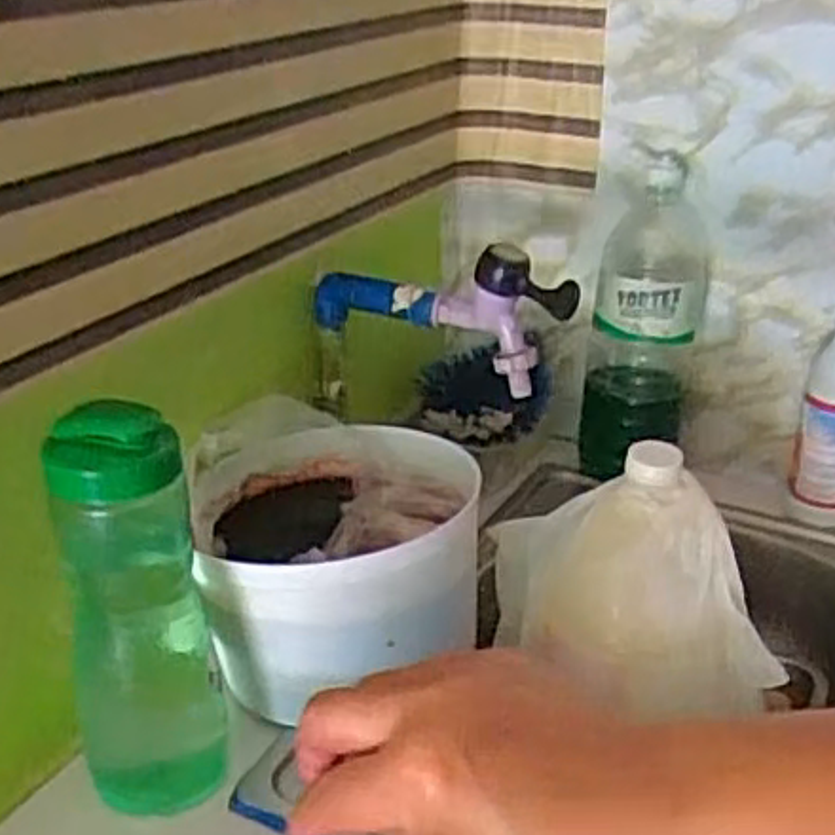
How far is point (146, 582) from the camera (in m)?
0.624
